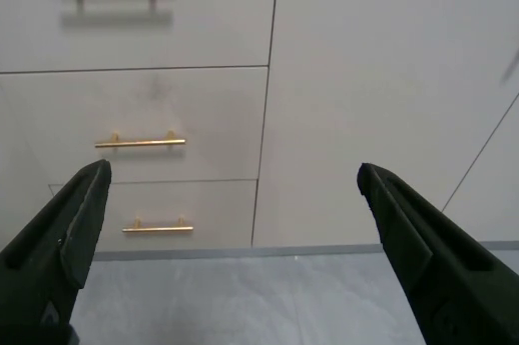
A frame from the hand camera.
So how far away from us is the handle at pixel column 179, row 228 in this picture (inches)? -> Looking through the camera, the handle at pixel column 179, row 228 is about 28.8 inches away.
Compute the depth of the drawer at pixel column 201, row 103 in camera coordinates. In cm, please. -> From where the picture was taken, the drawer at pixel column 201, row 103 is about 54.8 centimeters away.
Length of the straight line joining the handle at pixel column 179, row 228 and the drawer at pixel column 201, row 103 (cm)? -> The straight-line distance between the handle at pixel column 179, row 228 and the drawer at pixel column 201, row 103 is 30.5 centimeters.
